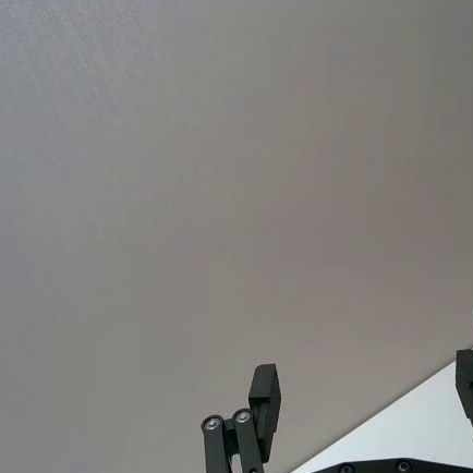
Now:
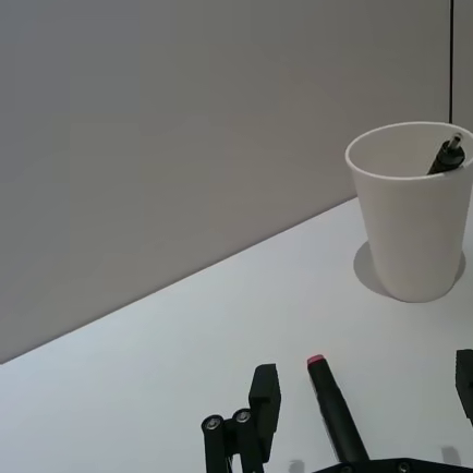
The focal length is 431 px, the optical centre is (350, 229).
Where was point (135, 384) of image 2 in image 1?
out of view
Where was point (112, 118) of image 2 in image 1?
[249, 309]
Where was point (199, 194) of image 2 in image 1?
[324, 368]
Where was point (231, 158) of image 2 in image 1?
[351, 329]
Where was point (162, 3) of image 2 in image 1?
[290, 205]
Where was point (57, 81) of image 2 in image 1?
[207, 285]
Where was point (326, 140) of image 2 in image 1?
[436, 296]
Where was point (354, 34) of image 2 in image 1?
[451, 197]
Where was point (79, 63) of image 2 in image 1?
[224, 267]
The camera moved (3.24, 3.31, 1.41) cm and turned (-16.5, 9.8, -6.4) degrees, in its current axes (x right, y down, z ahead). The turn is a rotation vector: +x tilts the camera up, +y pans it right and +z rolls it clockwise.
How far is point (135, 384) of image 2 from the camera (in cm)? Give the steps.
Match in image 1: out of view, so can't triangulate
Estimated depth ≈ 28.1 cm
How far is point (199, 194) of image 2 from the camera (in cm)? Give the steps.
Match in image 1: (324, 368)
Lens distortion: small
With the camera's turn undone = (324, 368) rotated by (16.5, -9.8, 6.4) degrees = (243, 234)
Shift in x = 243 - 199 = 44 px
Pixels from centre = 243 - 350 = -107 px
Depth = (focal length × move right - pixels from centre × move ahead) / shift = (431 × 3.24 - (-107) × 1.41) / 44 = (1396.44 - (-150.87)) / 44 = 1547.31 / 44 = 35.2 cm
